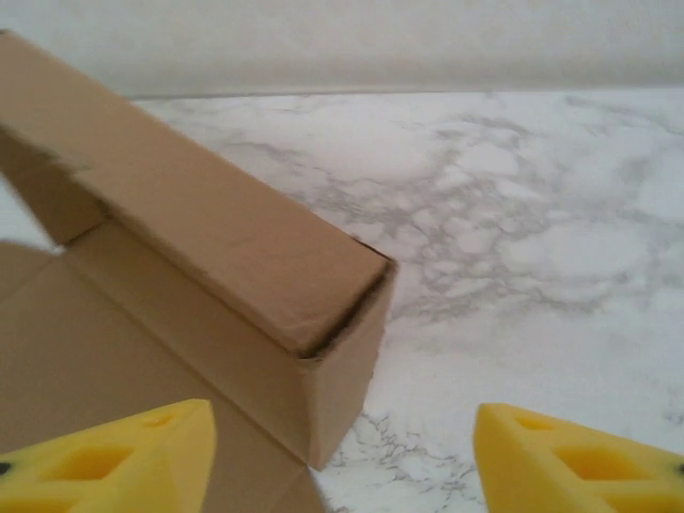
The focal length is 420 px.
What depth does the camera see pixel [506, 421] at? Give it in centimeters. approximately 7.9 cm
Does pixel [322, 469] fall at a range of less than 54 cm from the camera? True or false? true
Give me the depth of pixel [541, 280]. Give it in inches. approximately 13.0 in
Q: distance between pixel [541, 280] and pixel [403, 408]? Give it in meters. approximately 0.151 m
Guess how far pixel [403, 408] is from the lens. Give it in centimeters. approximately 28.0 cm
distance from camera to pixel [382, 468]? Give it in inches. approximately 10.3 in
